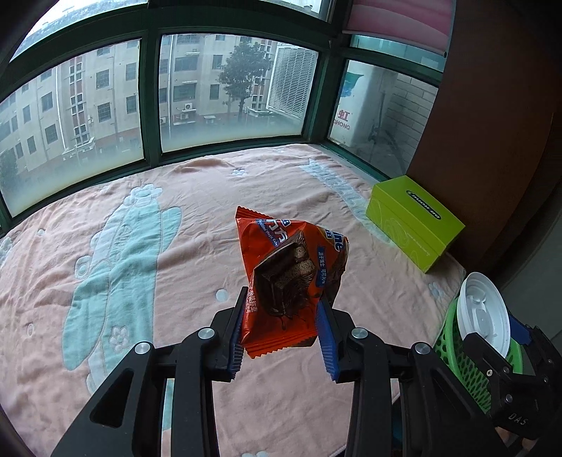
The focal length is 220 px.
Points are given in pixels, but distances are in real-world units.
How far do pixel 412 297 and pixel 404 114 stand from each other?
3.684 ft

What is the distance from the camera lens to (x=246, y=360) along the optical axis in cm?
23.4

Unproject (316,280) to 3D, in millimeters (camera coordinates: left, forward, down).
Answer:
(-18, 108, 21)

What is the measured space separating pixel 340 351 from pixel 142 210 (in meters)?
0.467

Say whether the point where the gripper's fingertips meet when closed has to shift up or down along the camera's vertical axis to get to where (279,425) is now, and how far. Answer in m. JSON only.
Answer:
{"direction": "down", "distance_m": 0.175}

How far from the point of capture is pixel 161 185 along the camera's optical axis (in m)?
0.468

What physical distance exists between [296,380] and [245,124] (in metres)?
0.738

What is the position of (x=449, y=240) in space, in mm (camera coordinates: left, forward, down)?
(-326, 324, 3)

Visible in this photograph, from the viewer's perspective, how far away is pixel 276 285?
0.102 metres

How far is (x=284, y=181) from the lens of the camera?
0.550 metres

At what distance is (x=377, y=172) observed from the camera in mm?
690

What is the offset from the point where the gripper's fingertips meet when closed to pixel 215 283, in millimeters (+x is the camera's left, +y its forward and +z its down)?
(96, 177, 31)

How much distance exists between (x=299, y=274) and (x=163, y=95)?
628 mm

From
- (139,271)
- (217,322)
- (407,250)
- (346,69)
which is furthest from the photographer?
(346,69)

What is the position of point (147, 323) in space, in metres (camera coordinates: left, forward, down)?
(0.182, 0.240, 0.115)

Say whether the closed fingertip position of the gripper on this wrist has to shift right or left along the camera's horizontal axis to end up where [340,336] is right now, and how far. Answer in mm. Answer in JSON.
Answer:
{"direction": "right", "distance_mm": 24}

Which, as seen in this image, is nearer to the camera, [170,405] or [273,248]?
[273,248]

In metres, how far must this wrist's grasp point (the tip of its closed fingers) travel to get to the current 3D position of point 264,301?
0.035

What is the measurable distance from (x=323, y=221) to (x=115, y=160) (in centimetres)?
61.3

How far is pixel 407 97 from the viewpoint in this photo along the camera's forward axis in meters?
0.870

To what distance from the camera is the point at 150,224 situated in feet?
1.226

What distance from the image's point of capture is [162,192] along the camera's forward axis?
0.448 m

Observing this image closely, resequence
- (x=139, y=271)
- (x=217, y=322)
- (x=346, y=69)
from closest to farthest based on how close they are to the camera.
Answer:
1. (x=217, y=322)
2. (x=139, y=271)
3. (x=346, y=69)

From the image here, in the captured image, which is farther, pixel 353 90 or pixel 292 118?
pixel 353 90

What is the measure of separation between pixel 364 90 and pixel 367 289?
3.077 ft

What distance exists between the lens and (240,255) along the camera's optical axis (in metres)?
0.354

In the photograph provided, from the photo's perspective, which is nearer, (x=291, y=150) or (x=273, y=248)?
(x=273, y=248)
